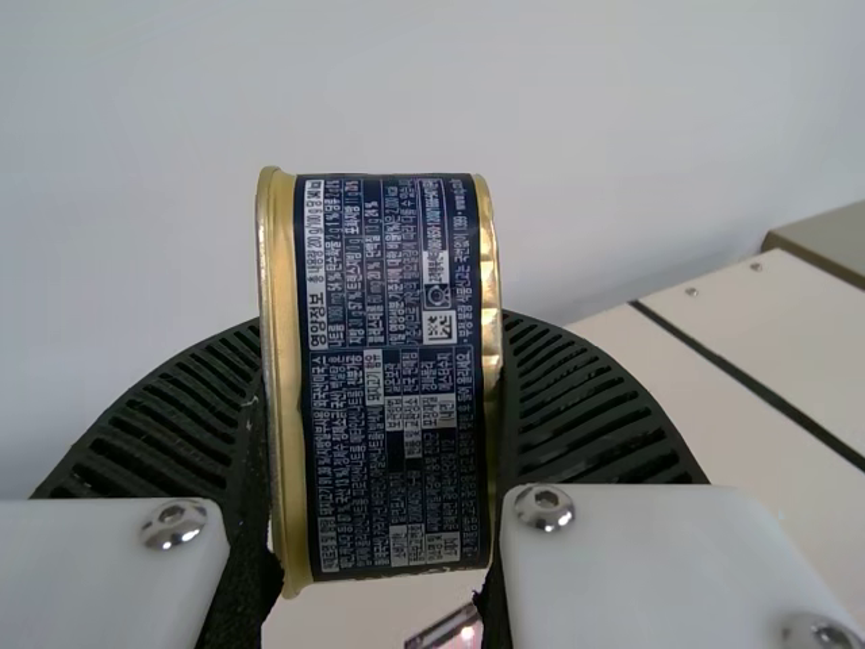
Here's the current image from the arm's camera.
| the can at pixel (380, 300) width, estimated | 0.046 metres |
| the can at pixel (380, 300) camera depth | 0.102 metres |
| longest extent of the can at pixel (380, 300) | 0.080 metres |
